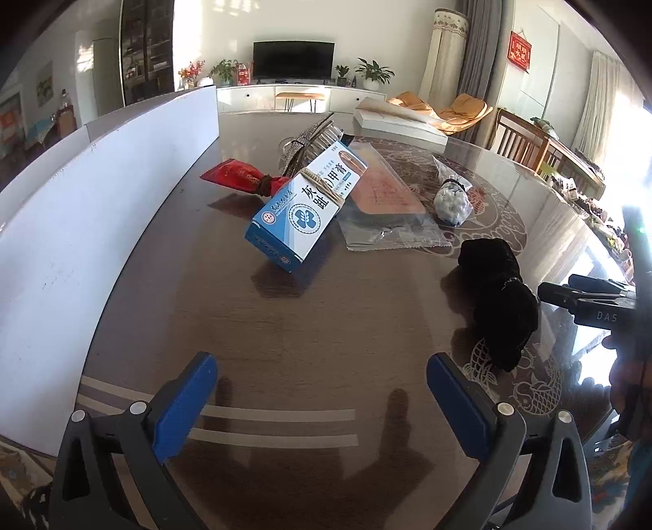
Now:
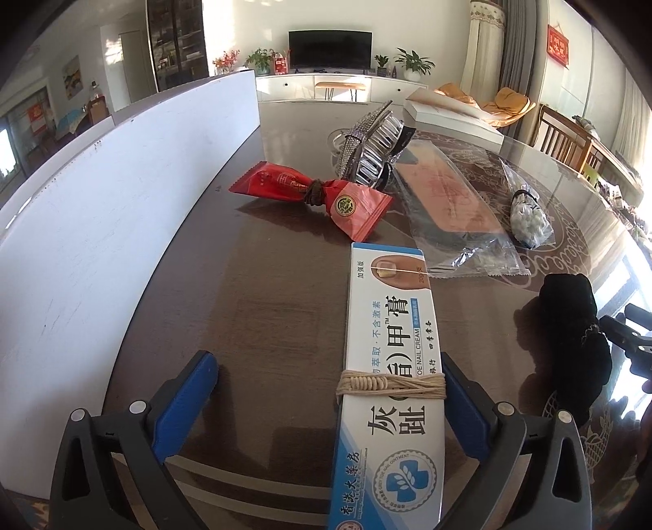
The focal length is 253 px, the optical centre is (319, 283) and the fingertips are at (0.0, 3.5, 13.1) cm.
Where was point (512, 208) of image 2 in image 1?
[436, 194]
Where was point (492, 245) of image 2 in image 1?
[411, 223]
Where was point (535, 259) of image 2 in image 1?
[460, 235]
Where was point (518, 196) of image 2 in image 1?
[445, 184]
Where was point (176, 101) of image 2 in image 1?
[149, 115]
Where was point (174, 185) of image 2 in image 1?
[142, 190]
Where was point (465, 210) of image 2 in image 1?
[390, 197]
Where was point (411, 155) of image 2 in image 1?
[348, 156]
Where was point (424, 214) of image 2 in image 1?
[350, 202]
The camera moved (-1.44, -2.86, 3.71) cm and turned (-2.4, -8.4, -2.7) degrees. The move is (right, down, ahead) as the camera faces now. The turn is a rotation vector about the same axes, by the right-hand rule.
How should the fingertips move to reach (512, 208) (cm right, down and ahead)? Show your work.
In image 1: (436, 194)
Lens distortion: too large to triangulate
Depth ≈ 17.7 cm
Right of the camera ≈ 18.0 cm
Down from the camera ≈ -6.9 cm
From the fingertips = (right, down, depth) - fingertips = (18.0, -6.9, 17.7) - (0.0, 3.5, 13.1) = (18.0, -10.4, 4.6) cm
Between the fingers? no
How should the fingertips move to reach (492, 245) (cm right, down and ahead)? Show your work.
In image 1: (411, 223)
Lens distortion: too large to triangulate
Depth ≈ 16.0 cm
Right of the camera ≈ 13.3 cm
Down from the camera ≈ -2.9 cm
From the fingertips = (right, down, depth) - fingertips = (13.3, -2.9, 16.0) - (0.0, 3.5, 13.1) = (13.3, -6.4, 2.9) cm
Between the fingers? no
